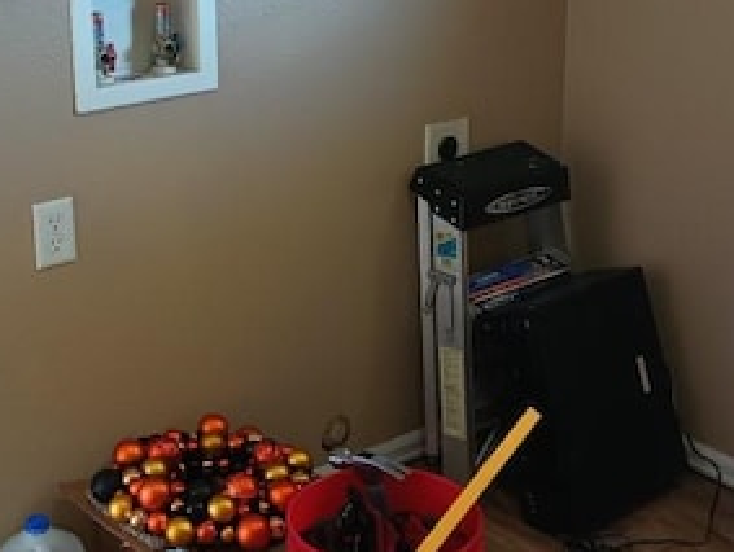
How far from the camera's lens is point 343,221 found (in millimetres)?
2702

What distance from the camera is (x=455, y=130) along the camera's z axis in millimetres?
2840

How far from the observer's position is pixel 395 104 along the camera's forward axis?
8.90 feet

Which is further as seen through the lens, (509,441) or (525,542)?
(525,542)

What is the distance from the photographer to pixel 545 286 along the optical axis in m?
2.84

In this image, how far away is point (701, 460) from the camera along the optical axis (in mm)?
3001

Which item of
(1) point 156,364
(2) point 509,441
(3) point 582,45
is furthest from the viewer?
(3) point 582,45

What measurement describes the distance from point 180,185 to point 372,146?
0.47 m

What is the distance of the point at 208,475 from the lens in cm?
238

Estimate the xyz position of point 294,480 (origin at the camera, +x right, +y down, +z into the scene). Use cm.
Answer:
(-13, 35, 235)

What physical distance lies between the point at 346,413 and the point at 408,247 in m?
0.37

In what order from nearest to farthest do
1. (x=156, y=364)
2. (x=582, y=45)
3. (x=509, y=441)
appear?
1. (x=509, y=441)
2. (x=156, y=364)
3. (x=582, y=45)

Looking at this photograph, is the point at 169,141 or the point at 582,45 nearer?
the point at 169,141

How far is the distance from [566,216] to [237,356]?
86 centimetres

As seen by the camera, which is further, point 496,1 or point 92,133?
point 496,1

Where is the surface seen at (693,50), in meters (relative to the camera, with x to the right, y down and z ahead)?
(0.65, -0.45, 2.74)

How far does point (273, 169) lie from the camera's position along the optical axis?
254 cm

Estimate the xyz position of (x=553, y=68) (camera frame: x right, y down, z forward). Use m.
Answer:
(0.41, -0.46, 2.99)

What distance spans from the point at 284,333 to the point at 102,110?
65 centimetres

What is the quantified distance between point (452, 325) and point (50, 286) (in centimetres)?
85

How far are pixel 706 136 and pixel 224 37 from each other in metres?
1.03

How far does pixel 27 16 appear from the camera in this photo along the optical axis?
83.2 inches

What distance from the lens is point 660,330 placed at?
3007mm
